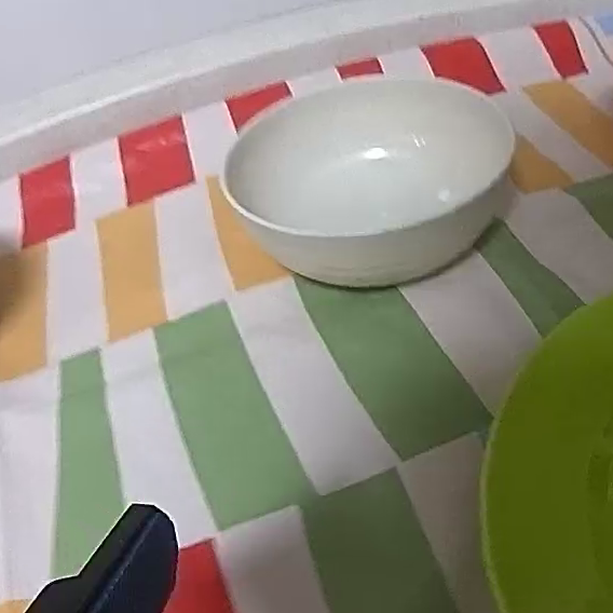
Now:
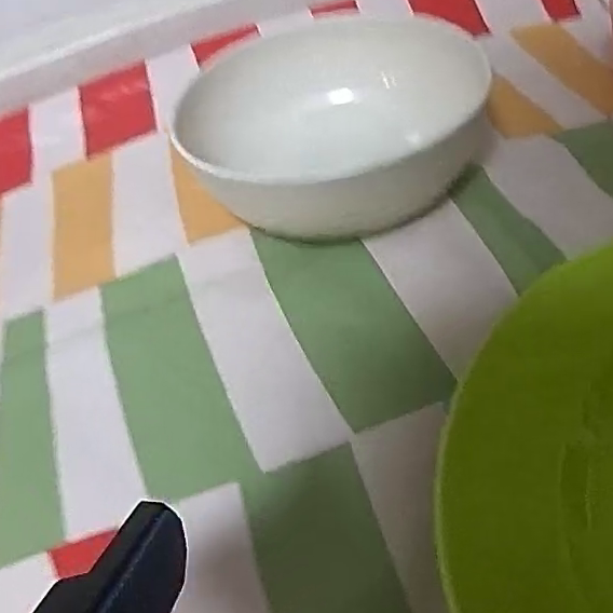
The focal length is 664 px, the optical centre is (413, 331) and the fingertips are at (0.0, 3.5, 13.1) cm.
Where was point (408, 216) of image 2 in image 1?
[440, 266]
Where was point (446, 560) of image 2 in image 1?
[493, 571]
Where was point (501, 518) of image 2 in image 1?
[537, 530]
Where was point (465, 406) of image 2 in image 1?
[501, 437]
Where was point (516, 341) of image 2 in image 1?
[542, 378]
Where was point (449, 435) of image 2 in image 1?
[489, 463]
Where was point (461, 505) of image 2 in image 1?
[503, 519]
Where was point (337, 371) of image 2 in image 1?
[382, 406]
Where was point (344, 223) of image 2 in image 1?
[382, 273]
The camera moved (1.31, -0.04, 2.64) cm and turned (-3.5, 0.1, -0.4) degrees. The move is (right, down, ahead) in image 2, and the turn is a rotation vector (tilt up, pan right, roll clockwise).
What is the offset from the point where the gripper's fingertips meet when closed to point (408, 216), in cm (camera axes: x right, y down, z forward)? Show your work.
Same point in image 1: (440, 266)
Lens distortion: small
With the camera's turn undone = (440, 266) rotated by (3.5, -0.1, 0.4) degrees = (440, 225)
Parallax in x = 440 - 408 = 32 px
Pixels from centre = 440 - 413 = 27 px
Depth = (focal length × move right - pixels from centre × move ahead) / parallax = (664 × 1.31 - 27 × 2.64) / 32 = (869.84 - 71.28) / 32 = 798.56 / 32 = 25.0 cm
Right of the camera = (x - centre x) × depth / focal length = (408 - 413) × 25.0 / 664 = -0.2 cm
Down from the camera = (y - centre y) × depth / focal length = (216 - 331) × 25.0 / 664 = -4.3 cm
Offset = (right, down, depth) - fingertips = (-0.2, -4.3, 25.0) - (0.0, 3.5, 13.1) = (-0.2, -7.8, 11.9) cm
If I closed now, would that point be between the fingertips? no
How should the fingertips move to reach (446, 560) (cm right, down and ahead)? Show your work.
Same point in image 1: (493, 571)
Lens distortion: significant, but it mostly cancels in the depth
With the camera's turn undone = (493, 571) rotated by (3.5, -0.1, 0.4) degrees = (489, 527)
Parallax in x = 489 - 446 = 43 px
Pixels from centre = 489 - 413 = 76 px
Depth = (focal length × move right - pixels from centre × move ahead) / parallax = (664 × 1.31 - 76 × 2.64) / 43 = (869.84 - 200.64) / 43 = 669.2 / 43 = 15.6 cm
Right of the camera ≈ 0.8 cm
Down from the camera ≈ 5.6 cm
Offset = (right, down, depth) - fingertips = (0.8, 5.6, 15.6) - (0.0, 3.5, 13.1) = (0.8, 2.1, 2.5) cm
If I closed now, would that point be between the fingertips? no
